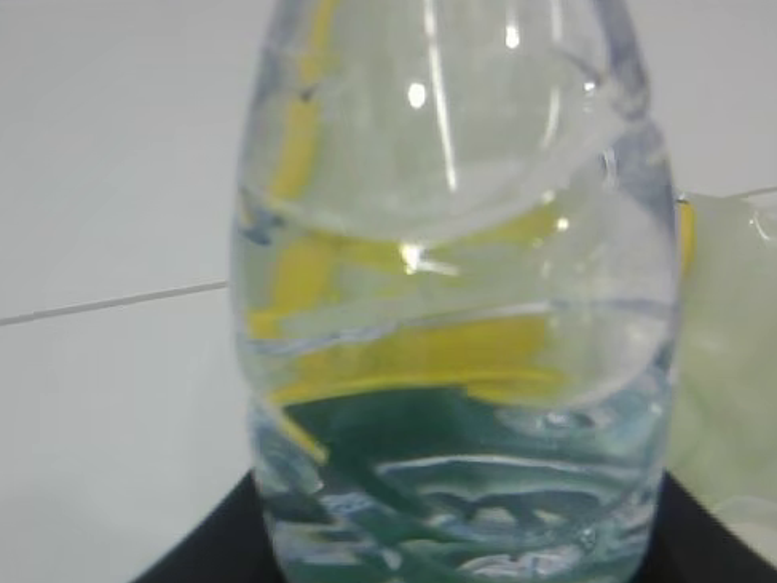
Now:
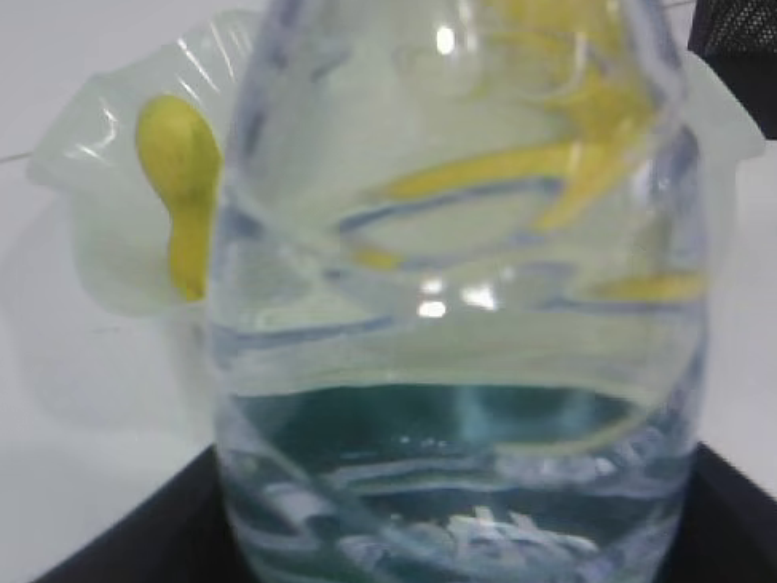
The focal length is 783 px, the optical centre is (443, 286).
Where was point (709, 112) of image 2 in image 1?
out of view
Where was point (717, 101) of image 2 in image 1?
out of view
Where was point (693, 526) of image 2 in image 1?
on the gripper
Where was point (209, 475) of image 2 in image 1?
on the gripper
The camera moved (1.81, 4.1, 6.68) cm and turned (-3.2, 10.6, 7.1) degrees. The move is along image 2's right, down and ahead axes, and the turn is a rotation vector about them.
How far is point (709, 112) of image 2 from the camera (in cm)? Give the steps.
Same point in image 1: out of view, so can't triangulate
Estimated depth ≈ 25.6 cm
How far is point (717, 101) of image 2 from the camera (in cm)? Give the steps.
Same point in image 1: out of view, so can't triangulate
Estimated depth ≈ 25.6 cm
